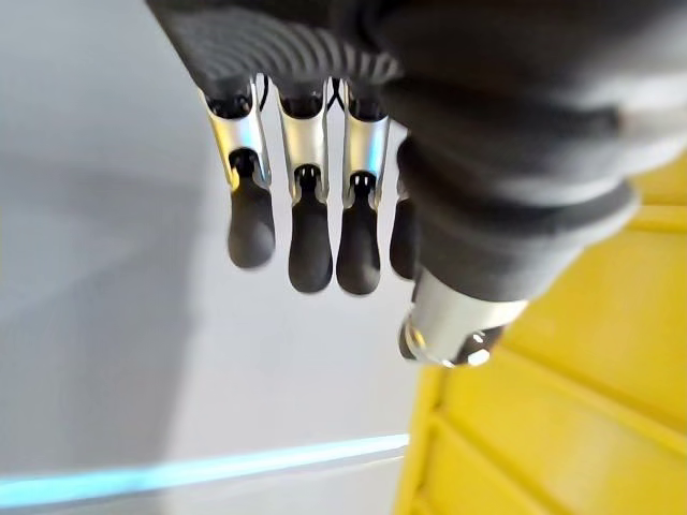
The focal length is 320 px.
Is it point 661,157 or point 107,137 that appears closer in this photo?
point 661,157

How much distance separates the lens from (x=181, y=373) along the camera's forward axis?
2.065 feet

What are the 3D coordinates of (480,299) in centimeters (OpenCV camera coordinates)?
(3.6, 0.9, 9.2)

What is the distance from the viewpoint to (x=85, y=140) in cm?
50.0

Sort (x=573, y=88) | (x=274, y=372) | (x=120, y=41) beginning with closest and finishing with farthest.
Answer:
(x=573, y=88) < (x=120, y=41) < (x=274, y=372)

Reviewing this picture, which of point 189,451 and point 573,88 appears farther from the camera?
point 189,451

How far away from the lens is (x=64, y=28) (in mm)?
464

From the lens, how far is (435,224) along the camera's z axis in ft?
0.255

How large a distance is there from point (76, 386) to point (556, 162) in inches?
29.43

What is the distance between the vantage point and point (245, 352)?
2.223 feet

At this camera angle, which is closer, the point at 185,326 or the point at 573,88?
the point at 573,88

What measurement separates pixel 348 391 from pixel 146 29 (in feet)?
2.676

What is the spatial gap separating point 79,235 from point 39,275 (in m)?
0.084

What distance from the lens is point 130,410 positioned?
600 millimetres

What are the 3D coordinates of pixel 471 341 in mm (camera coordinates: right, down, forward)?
(43, 27, 116)

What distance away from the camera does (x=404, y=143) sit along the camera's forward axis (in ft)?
0.264

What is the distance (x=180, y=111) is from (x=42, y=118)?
0.619 ft

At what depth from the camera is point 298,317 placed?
2.345 ft

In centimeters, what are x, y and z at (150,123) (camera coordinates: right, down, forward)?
(-33.2, -23.5, 53.4)

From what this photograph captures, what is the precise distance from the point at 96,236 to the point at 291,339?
40.0 centimetres

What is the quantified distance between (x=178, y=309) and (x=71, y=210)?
226mm

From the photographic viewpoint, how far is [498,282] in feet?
0.276

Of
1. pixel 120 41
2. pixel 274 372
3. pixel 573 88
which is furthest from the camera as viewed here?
pixel 274 372
